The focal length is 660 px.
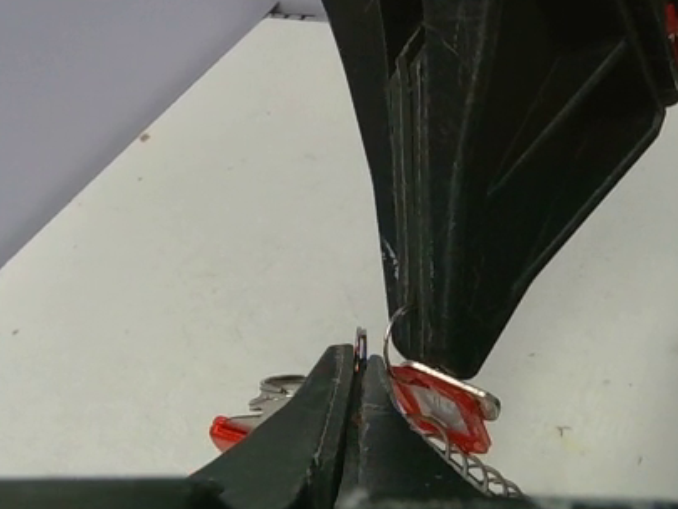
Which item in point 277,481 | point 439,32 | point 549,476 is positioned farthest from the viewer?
point 549,476

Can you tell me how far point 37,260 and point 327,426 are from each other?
69.8cm

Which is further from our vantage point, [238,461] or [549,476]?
[549,476]

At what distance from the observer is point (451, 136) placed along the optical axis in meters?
0.128

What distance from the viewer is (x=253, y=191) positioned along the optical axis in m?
0.685

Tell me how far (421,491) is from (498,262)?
0.078m

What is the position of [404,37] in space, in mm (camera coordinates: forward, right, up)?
(138, 14, 45)

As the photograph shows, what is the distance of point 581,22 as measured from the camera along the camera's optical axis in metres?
0.137

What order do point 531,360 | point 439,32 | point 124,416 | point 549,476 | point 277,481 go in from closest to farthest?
1. point 277,481
2. point 439,32
3. point 549,476
4. point 531,360
5. point 124,416

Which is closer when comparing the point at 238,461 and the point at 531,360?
the point at 238,461

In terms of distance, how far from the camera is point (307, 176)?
67.6 cm

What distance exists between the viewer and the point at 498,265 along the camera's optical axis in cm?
14.1

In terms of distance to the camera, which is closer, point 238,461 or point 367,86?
point 238,461

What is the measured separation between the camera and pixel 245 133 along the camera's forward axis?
76.4 cm

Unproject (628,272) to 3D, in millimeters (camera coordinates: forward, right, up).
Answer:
(481, 217, -13)

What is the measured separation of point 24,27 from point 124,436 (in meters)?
0.445

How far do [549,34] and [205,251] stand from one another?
0.538 metres

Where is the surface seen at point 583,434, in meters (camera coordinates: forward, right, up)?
(0.407, 0.157, -0.115)

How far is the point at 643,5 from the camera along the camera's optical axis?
13.7cm

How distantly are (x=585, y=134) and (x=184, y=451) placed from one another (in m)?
0.423

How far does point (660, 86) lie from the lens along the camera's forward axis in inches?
5.87

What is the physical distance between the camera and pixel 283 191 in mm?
671

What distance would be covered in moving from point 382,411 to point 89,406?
509 mm
